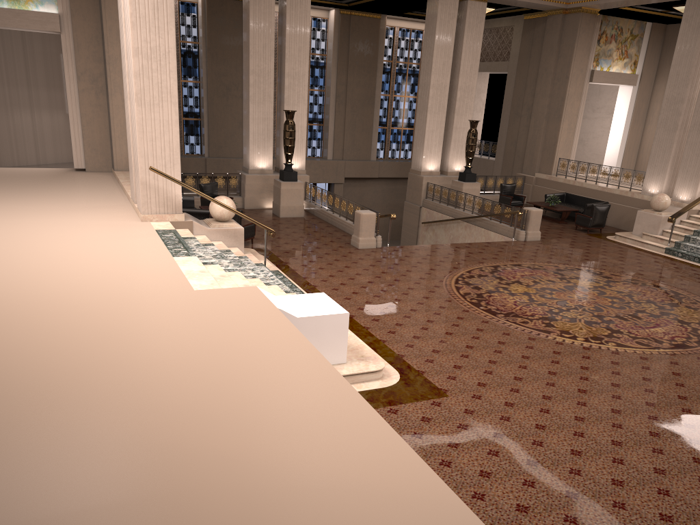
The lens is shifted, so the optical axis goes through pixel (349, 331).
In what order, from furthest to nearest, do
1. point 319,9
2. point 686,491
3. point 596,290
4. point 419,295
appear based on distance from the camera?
point 319,9 → point 596,290 → point 419,295 → point 686,491

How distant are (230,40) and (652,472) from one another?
21.5 meters

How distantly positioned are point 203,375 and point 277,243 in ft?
29.8

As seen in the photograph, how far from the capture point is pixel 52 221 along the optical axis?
1016 cm

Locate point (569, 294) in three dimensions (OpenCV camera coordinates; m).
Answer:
(4.18, -0.71, 11.48)

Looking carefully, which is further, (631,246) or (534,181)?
(534,181)

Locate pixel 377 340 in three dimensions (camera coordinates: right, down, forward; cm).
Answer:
(40, 12, 868)

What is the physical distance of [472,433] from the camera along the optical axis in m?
6.38

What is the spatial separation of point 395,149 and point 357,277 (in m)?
17.2

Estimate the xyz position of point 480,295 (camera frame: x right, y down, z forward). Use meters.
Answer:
(2.39, -0.66, 11.04)

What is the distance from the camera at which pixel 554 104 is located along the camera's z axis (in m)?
20.7

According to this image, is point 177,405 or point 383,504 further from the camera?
point 177,405

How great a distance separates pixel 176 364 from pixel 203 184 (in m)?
11.7

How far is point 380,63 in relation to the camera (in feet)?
81.5

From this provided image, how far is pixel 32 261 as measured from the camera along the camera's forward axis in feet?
25.9

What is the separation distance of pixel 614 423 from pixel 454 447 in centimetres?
204

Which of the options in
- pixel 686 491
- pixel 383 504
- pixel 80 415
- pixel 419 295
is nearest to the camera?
pixel 383 504

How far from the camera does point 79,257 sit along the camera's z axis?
822 cm

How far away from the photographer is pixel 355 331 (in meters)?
8.92

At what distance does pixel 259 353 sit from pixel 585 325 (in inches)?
250

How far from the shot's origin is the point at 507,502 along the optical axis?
531 cm

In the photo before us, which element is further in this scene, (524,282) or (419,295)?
(524,282)

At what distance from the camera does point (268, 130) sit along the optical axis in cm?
1726
